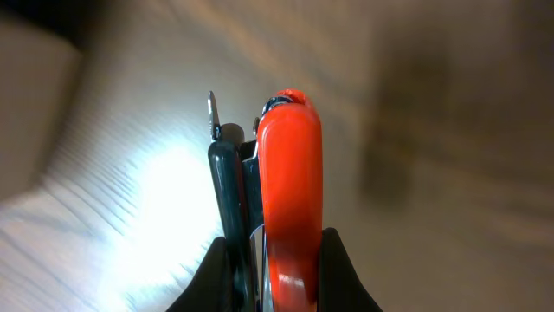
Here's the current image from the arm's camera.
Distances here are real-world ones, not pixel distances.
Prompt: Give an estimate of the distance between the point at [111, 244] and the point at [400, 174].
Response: 23.2 centimetres.

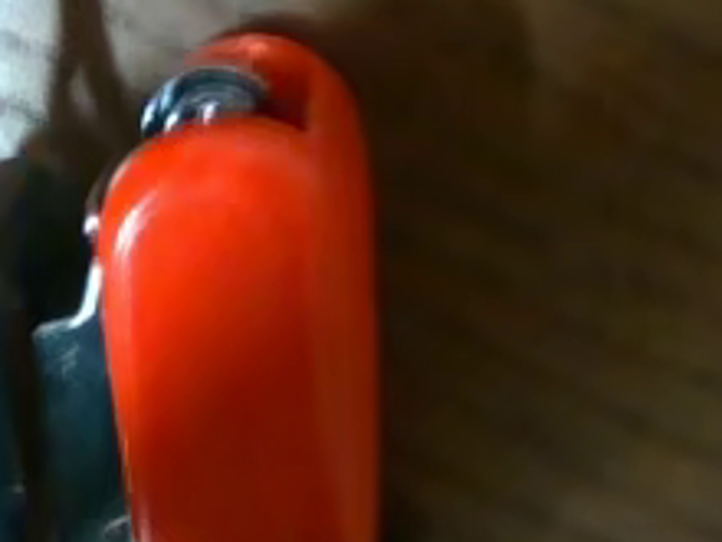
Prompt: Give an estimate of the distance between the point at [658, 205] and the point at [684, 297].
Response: 0.8 centimetres.

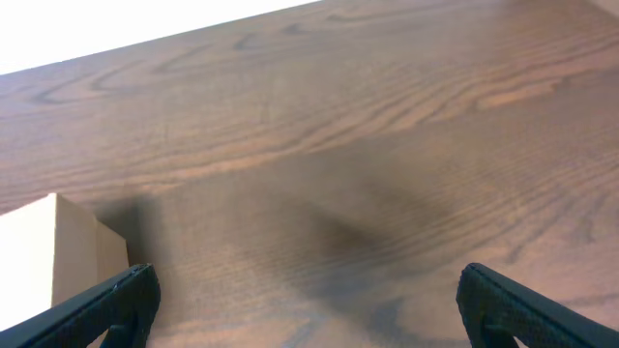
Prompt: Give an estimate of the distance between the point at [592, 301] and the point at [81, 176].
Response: 54.0 centimetres.

